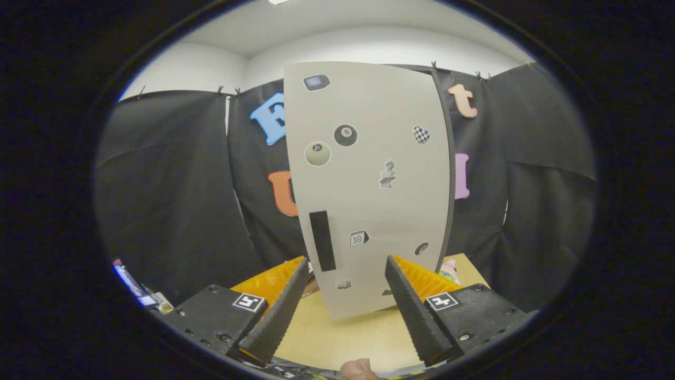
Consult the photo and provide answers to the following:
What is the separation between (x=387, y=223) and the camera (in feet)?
1.13

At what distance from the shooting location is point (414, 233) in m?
0.36

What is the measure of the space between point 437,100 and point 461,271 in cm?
91.7

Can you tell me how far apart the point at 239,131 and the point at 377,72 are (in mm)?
955

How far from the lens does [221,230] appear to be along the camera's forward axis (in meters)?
0.80

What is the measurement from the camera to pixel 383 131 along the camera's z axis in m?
0.30

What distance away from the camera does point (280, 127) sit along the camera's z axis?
852 mm

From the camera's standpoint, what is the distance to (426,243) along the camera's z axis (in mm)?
380

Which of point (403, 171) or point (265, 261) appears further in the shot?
point (265, 261)

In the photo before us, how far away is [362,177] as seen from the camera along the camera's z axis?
313 mm

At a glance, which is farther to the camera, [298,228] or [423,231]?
[298,228]

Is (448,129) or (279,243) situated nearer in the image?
(448,129)

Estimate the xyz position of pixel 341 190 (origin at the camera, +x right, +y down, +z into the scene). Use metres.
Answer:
(-0.001, -0.003, 0.311)

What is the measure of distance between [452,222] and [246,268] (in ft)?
4.61

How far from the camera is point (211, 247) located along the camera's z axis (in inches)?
28.43

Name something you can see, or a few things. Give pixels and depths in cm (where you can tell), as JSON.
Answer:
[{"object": "dark vertical handle", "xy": [321, 240]}, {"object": "pale wooden table", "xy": [337, 337]}, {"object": "shoe cabinet", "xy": [369, 185], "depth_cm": 31.9}]

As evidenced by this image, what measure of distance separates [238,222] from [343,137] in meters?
0.97

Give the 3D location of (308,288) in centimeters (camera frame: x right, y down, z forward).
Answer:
(-16.1, 52.6, 67.8)
